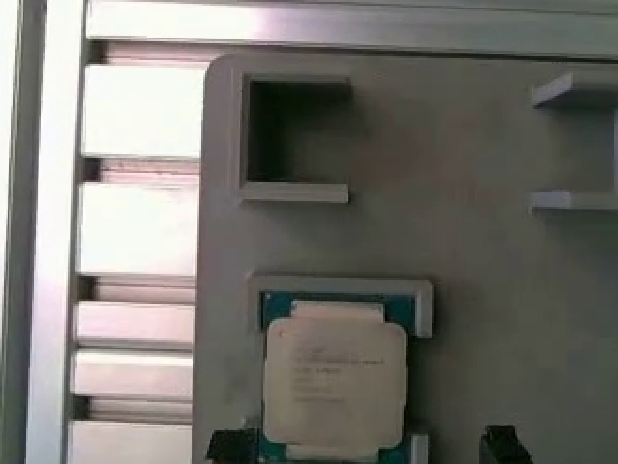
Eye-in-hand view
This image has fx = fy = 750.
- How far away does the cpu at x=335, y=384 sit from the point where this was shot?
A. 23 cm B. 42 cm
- A
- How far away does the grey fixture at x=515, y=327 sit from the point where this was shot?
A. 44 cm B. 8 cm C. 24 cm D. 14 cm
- C
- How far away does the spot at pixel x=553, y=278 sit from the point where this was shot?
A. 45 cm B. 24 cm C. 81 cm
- B
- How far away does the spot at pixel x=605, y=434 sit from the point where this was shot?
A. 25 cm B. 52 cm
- A
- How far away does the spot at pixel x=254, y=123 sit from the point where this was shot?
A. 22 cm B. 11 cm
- A
